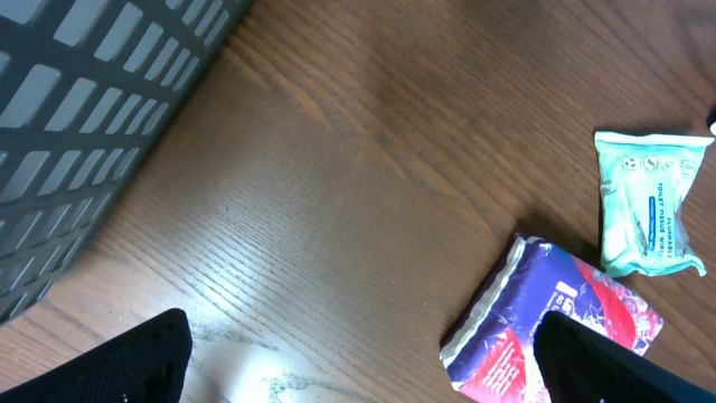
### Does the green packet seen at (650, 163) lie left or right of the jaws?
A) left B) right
B

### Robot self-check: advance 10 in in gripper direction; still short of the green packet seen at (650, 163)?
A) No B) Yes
A

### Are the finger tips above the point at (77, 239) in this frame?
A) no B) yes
A

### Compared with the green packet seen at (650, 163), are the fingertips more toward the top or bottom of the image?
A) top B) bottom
B

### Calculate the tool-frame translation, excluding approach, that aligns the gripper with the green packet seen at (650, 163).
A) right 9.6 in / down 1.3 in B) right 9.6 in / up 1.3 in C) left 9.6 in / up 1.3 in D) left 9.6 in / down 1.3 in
A

